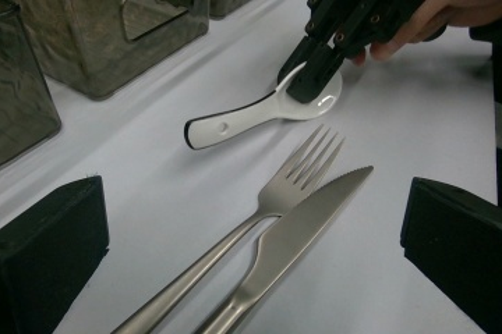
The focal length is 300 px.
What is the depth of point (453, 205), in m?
0.067
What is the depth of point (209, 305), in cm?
13.3
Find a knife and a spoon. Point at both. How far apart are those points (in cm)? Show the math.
Knife: at (285, 240), depth ≈ 15.7 cm
Spoon: at (211, 128), depth ≈ 18.4 cm
Offset in the image plane ≈ 7.3 cm
Depth offset = 18.4 - 15.7 = 2.7 cm
Distance = √(offset in the image plane² + depth offset²) = √(7.3² + 2.7²) = 7.8 cm
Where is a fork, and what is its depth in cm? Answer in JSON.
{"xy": [293, 183], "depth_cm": 18.4}
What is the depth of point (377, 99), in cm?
25.1
